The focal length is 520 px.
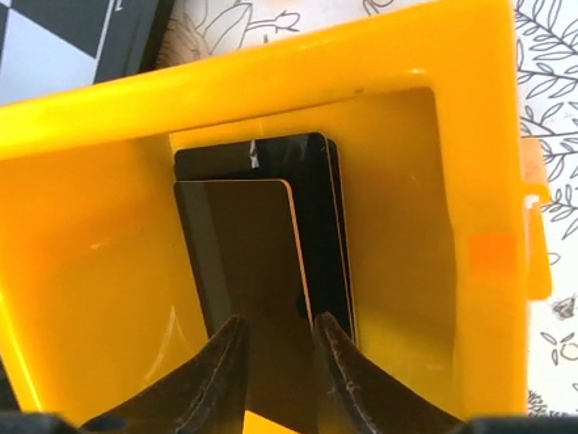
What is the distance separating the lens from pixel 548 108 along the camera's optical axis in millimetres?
135

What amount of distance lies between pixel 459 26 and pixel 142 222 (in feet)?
0.364

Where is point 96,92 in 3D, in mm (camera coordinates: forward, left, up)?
(93, 34, 22)

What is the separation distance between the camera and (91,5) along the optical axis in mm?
154

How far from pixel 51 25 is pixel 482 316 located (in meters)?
0.150

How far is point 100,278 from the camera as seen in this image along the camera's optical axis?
14.1 cm

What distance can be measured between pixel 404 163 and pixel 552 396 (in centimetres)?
8.6

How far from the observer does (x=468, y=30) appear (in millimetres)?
71

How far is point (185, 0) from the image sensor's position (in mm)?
164

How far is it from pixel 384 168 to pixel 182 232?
0.069 m

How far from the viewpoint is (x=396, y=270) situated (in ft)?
0.518

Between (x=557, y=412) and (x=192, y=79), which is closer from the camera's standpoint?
(x=192, y=79)

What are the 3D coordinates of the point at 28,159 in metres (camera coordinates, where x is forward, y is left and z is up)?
(0.120, 0.061, 0.013)

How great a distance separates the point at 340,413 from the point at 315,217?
7.2cm

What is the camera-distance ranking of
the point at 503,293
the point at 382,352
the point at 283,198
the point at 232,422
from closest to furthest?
1. the point at 503,293
2. the point at 232,422
3. the point at 283,198
4. the point at 382,352

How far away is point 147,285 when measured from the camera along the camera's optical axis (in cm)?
15.7

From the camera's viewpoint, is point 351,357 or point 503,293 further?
point 351,357

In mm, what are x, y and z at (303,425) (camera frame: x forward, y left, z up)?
(164, -5, -69)

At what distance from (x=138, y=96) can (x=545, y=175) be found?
106mm

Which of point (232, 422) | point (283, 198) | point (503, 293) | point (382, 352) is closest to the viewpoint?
point (503, 293)

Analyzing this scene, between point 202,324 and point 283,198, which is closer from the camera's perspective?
point 283,198

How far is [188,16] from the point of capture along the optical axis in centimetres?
16.5

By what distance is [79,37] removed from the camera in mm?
158
